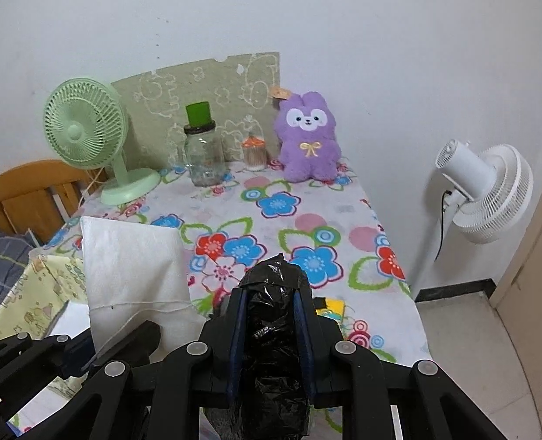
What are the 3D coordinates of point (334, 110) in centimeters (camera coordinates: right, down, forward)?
(16.3, -28.0, 63.6)

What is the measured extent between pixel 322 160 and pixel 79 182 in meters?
0.77

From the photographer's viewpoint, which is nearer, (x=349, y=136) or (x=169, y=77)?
(x=169, y=77)

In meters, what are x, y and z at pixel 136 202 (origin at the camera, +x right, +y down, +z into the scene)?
(-0.317, -0.044, 0.580)

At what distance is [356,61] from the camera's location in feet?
1.84

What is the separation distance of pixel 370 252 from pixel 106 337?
361mm

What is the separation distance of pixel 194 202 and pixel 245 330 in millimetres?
481

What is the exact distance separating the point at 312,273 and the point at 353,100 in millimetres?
481

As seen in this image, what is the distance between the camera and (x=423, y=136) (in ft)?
2.15

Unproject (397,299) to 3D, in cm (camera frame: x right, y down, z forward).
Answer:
(16.3, 10.0, 30.9)

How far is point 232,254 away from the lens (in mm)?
404

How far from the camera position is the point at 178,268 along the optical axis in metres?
0.15

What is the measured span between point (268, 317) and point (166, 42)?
0.69 m

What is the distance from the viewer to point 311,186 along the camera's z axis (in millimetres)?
565

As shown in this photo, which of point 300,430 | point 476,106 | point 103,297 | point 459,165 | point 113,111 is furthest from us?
point 476,106

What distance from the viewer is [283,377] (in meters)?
0.10

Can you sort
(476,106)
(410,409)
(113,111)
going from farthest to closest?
(476,106) → (113,111) → (410,409)

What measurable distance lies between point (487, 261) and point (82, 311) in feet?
4.68

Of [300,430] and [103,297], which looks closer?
[300,430]

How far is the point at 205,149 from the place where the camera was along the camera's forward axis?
0.56m

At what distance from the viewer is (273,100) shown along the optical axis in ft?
2.06

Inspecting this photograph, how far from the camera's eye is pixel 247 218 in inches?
19.08

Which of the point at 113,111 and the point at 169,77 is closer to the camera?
the point at 113,111
